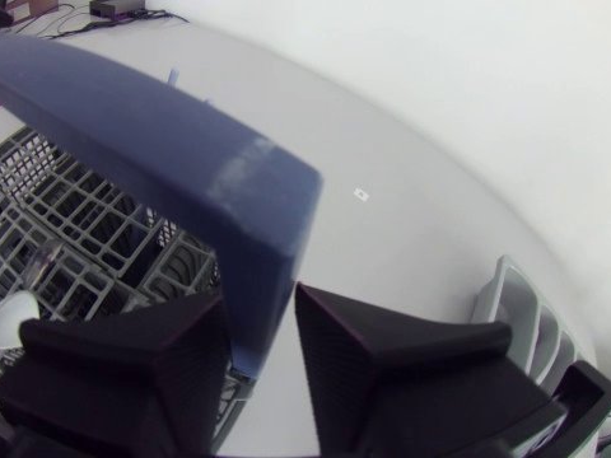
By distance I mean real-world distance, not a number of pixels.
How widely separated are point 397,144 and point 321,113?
0.143 m

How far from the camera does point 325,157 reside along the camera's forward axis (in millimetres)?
388

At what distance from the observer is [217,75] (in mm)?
456

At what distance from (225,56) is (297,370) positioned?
587 mm

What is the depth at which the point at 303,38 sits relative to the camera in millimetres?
537

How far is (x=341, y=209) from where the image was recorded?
33.8 cm

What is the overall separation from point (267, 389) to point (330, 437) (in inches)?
6.09

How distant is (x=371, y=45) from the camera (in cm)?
47.6

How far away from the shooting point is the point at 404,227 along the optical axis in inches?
13.87

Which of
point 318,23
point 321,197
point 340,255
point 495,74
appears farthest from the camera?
point 318,23

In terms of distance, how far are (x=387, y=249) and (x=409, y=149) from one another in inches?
9.49

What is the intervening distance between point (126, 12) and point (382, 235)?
943 millimetres

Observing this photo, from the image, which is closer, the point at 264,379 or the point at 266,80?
the point at 264,379

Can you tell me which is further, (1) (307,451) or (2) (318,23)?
(2) (318,23)

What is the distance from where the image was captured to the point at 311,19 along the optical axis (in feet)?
1.631

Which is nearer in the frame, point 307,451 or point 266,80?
point 307,451

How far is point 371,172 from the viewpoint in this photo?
39.8cm

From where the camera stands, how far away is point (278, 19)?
20.88 inches

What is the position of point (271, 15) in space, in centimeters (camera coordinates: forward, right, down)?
(53.0, -6.2, -48.7)

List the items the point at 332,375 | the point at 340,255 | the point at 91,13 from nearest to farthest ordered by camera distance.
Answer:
the point at 332,375, the point at 340,255, the point at 91,13

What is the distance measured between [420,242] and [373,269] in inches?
3.51

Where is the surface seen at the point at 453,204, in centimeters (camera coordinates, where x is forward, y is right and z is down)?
(42.2, 23.9, -3.7)

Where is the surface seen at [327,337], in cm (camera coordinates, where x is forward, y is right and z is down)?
(7.0, 0.6, 2.8)
